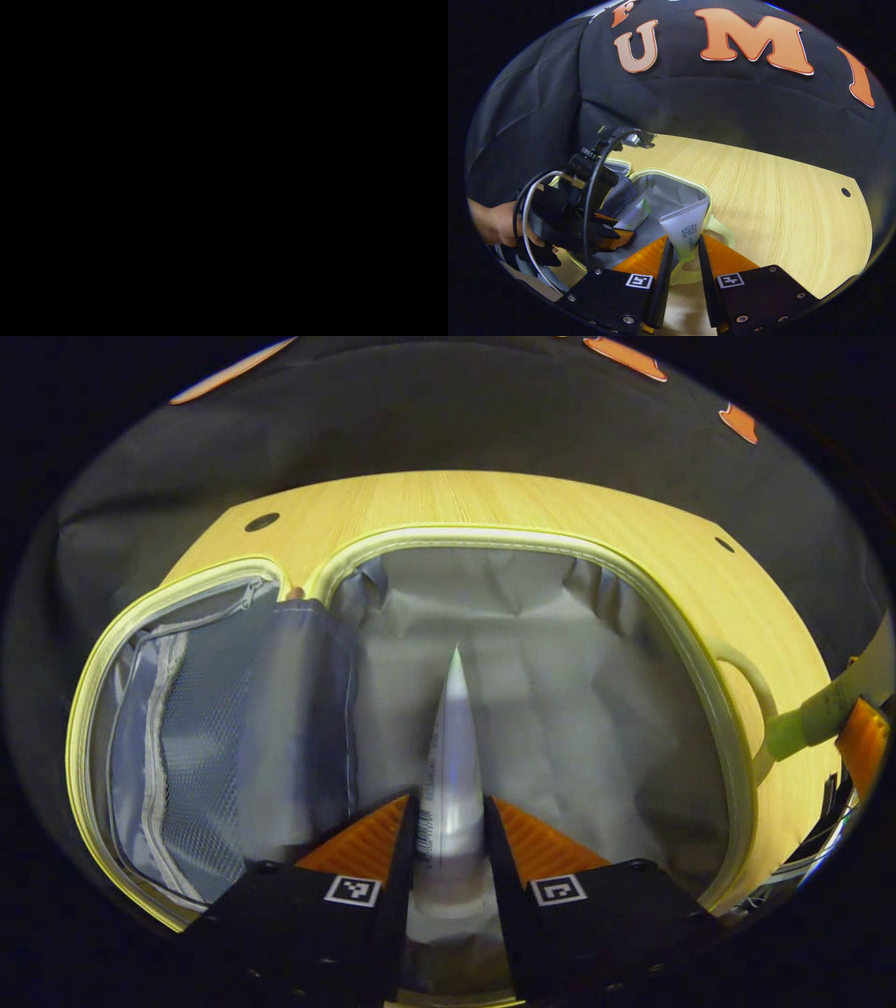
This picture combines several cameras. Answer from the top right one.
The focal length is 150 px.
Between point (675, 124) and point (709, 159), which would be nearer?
point (709, 159)

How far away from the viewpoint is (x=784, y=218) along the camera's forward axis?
0.876 feet

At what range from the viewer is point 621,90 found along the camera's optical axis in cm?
62.9

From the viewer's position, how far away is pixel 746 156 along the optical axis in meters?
0.506

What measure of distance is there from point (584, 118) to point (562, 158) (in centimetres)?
28.8

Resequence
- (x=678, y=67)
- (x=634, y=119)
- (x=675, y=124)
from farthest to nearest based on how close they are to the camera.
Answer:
(x=634, y=119)
(x=675, y=124)
(x=678, y=67)

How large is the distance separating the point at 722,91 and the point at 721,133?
0.623 ft

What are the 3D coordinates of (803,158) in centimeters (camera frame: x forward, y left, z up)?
(40.5, -49.0, 4.7)

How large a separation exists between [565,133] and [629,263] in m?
0.865

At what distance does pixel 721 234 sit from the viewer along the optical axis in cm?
24.6

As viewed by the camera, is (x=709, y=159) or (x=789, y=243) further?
(x=709, y=159)

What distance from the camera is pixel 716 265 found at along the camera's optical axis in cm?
8.0

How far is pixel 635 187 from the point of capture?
1.138ft

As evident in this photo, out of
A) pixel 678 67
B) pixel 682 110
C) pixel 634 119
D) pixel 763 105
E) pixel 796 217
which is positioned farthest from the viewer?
pixel 634 119

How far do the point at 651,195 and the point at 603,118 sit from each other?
644 millimetres

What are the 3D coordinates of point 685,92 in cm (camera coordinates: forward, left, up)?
(49.9, -4.4, 32.4)

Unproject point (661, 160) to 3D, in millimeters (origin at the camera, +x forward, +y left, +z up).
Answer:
(533, 37, 29)

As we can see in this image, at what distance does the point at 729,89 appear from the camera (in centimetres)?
41.0

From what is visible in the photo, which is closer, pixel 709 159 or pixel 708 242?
pixel 708 242

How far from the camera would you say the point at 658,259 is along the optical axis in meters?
0.094

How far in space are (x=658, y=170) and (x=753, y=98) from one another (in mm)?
393

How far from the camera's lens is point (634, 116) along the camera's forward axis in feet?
2.341

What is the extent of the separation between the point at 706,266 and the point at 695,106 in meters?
0.562
